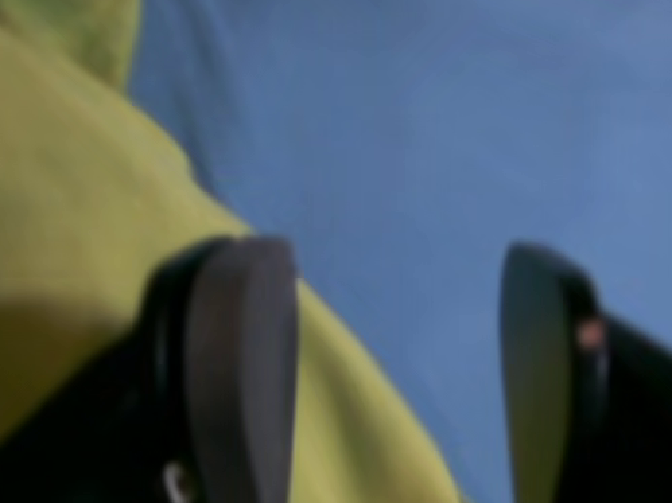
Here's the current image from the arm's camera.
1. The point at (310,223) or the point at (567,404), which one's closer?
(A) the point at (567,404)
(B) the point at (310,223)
A
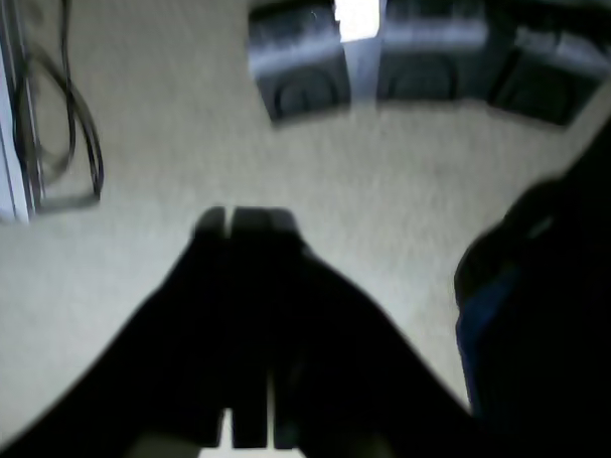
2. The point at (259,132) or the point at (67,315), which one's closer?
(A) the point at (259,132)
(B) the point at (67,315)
A
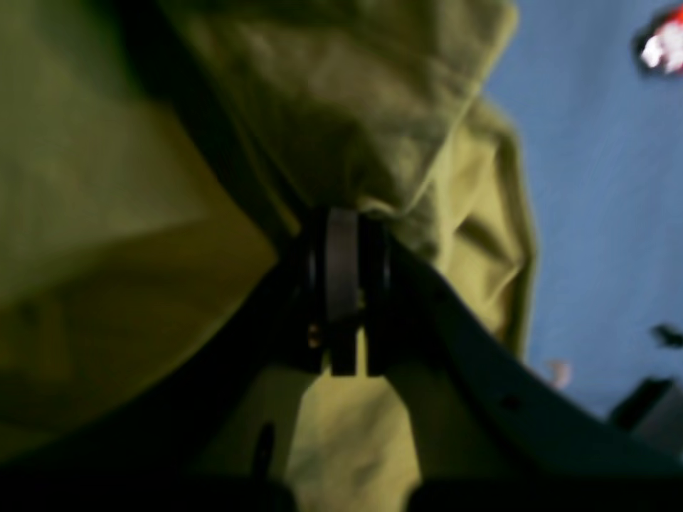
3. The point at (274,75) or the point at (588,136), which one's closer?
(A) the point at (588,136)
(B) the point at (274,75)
B
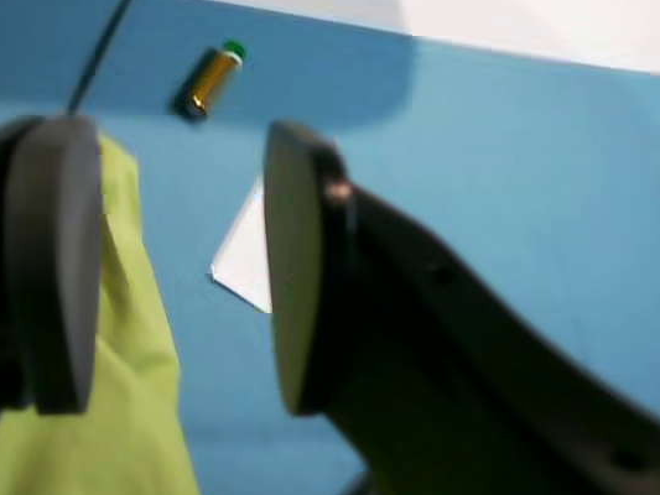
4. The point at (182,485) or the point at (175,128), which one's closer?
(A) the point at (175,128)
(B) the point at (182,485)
B
